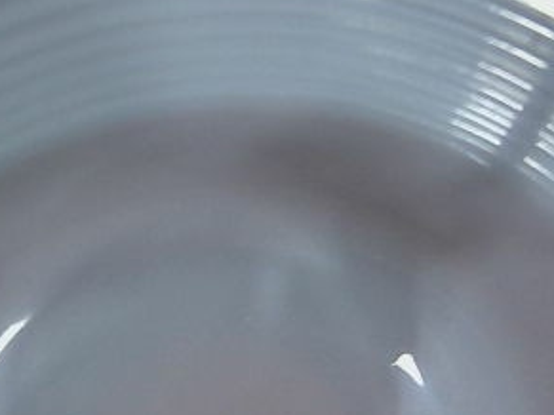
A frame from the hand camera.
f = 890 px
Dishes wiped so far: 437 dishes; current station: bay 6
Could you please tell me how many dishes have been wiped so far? 437 dishes
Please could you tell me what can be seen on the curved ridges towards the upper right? Bright white reflections are on the ridges
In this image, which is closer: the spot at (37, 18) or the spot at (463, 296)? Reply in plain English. The spot at (37, 18) is closest.
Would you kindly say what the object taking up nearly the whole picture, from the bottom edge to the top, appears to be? A grey plate or shallow bowl
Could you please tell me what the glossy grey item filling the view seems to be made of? Glazed ceramic, it seems
